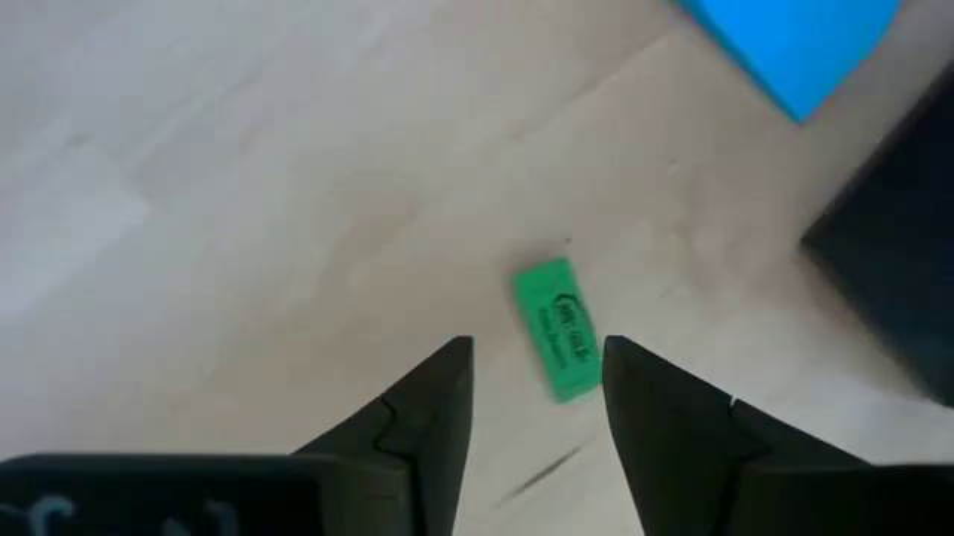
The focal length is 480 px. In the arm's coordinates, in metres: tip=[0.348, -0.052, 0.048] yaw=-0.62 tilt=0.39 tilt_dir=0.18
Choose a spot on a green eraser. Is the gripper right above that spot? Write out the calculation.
Green eraser: pixel (559, 329)
Where the gripper would land: (469, 320)
Error right in the picture ~ 0.029 m
Error up in the picture ~ -0.003 m
Picture right, in the arm's axes = (cos(yaw), sin(yaw)) = (cos(-0.62), sin(-0.62)) = (0.814, -0.581)
Picture up, in the arm's axes = (-sin(yaw), cos(yaw)) = (0.581, 0.814)
Move = error right * picture right + error up * picture up = 0.029 * (0.814, -0.581) + (-0.003) * (0.581, 0.814) = (0.022, -0.019) m
Goal = tip + move = (0.348, -0.052) + (0.022, -0.019) = (0.370, -0.071) m
Distance to move = sqrt(0.022**2 + (-0.019)**2) = 0.029 m
Lined up (within 0.02 m)? 0.029 >= 0.02, so no
